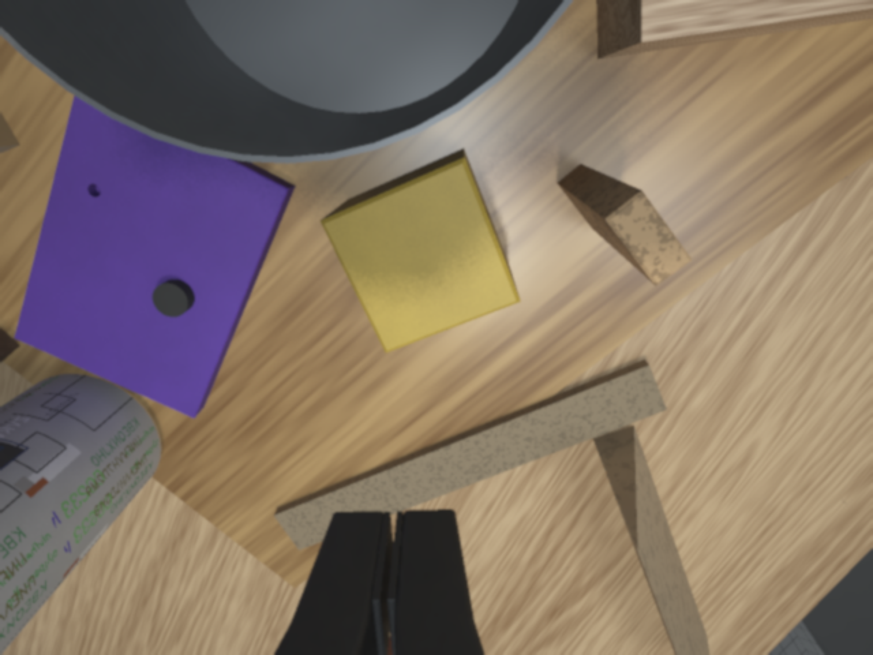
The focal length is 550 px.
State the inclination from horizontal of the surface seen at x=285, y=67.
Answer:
0 degrees
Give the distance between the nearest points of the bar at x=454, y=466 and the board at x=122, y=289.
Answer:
6.3 cm
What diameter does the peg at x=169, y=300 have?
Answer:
1.4 cm
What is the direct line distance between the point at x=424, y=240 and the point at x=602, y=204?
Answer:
5.4 cm
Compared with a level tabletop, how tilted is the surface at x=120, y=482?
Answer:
90 degrees
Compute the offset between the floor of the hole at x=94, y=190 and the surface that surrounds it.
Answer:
0.5 cm
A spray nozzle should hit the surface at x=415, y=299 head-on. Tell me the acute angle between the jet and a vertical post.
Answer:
0 degrees
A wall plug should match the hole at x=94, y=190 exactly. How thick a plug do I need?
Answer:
0.5 cm
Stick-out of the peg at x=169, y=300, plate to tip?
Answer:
0.6 cm
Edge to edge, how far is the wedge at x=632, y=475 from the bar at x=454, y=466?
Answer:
0.6 cm
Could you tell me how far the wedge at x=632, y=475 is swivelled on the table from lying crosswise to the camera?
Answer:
67 degrees
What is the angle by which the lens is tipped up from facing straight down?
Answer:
22 degrees
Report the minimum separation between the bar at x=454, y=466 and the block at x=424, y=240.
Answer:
6.4 cm
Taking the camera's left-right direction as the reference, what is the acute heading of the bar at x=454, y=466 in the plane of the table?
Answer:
27 degrees
